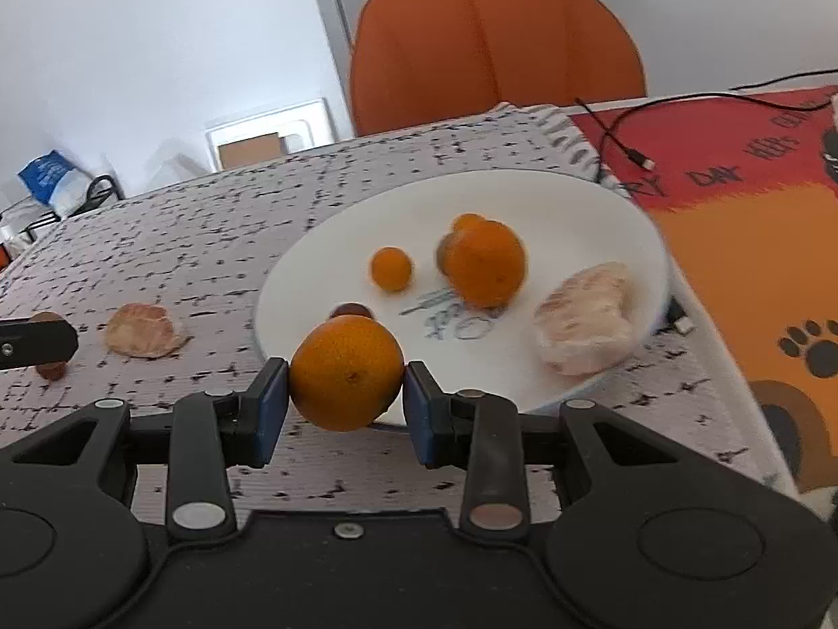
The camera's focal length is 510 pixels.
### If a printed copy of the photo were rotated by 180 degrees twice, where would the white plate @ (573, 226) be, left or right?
right

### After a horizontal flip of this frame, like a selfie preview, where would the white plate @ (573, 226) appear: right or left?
left

